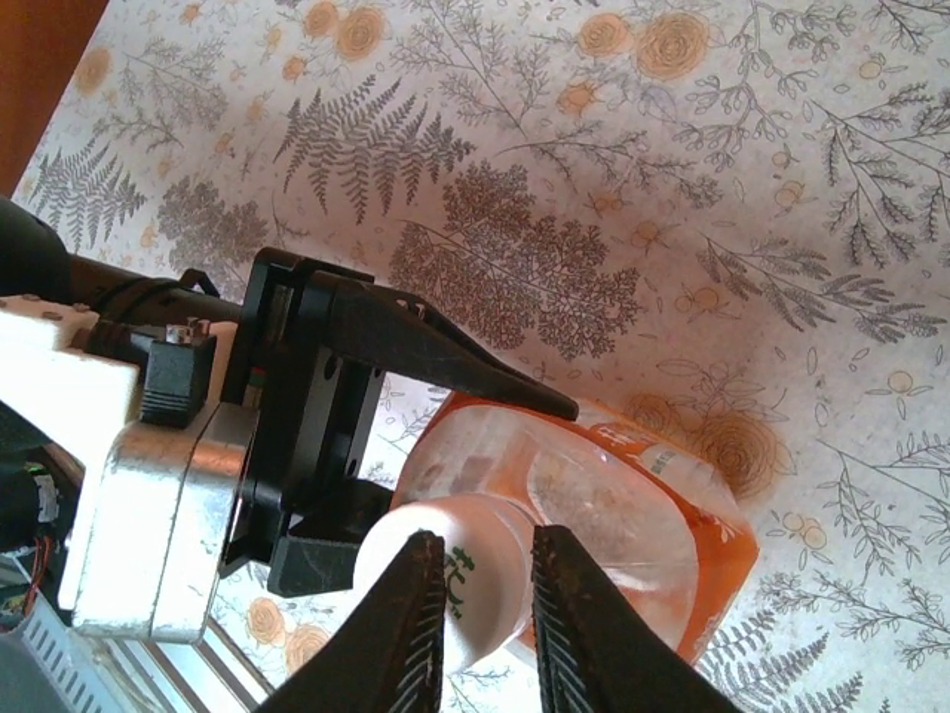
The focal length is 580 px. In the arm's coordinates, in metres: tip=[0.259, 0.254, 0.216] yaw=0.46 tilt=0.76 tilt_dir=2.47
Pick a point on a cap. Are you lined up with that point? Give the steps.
Cap: at (486, 587)
Where the gripper would land if lowered straight down: (501, 551)
Offset right in the image ≈ -0.003 m
Offset up in the image ≈ -0.006 m
Image right, in the arm's axes = (cos(yaw), sin(yaw)) = (cos(0.46), sin(0.46)) = (0.896, 0.444)
Image up, in the arm's axes = (-sin(yaw), cos(yaw)) = (-0.444, 0.896)
Move = offset right × image right + offset up × image up = -0.003 × (0.896, 0.444) + (-0.006) × (-0.444, 0.896) = (0.000, -0.007) m
New position = tip + move = (0.259, 0.254) + (0.000, -0.007) = (0.259, 0.247) m
Distance to move = √(0.000² + (-0.007)²) = 0.007 m
Lined up (within 0.02 m)? 0.007 < 0.02, so yes
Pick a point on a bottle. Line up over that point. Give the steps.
Bottle: at (631, 505)
Where the gripper would land if lowered straight down: (501, 551)
Offset right in the image ≈ 0.014 m
Offset up in the image ≈ 0.005 m
Image right, in the arm's axes = (cos(yaw), sin(yaw)) = (cos(0.46), sin(0.46)) = (0.896, 0.444)
Image up, in the arm's axes = (-sin(yaw), cos(yaw)) = (-0.444, 0.896)
Move = offset right × image right + offset up × image up = 0.014 × (0.896, 0.444) + 0.005 × (-0.444, 0.896) = (0.010, 0.011) m
New position = tip + move = (0.259, 0.254) + (0.010, 0.011) = (0.269, 0.265) m
Distance to move = √(0.010² + 0.011²) = 0.015 m
Lined up before moving (within 0.02 m)? 0.015 < 0.02, so yes
